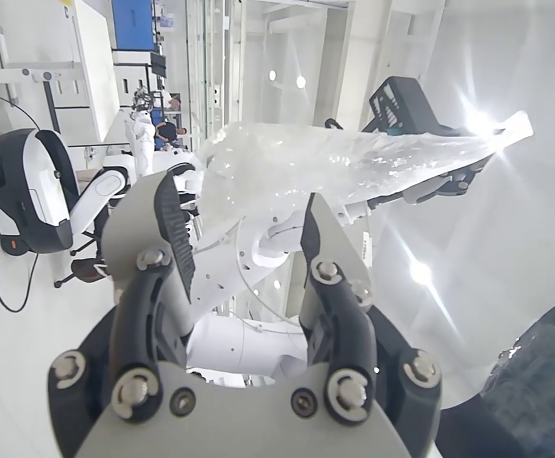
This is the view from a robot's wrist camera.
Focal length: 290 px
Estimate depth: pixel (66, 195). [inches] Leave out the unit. 62
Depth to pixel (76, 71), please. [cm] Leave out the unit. 109
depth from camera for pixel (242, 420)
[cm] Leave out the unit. 6
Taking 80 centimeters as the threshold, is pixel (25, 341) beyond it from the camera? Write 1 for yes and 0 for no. 1
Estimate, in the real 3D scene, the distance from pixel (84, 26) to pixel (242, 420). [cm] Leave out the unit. 150
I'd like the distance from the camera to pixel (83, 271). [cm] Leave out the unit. 224
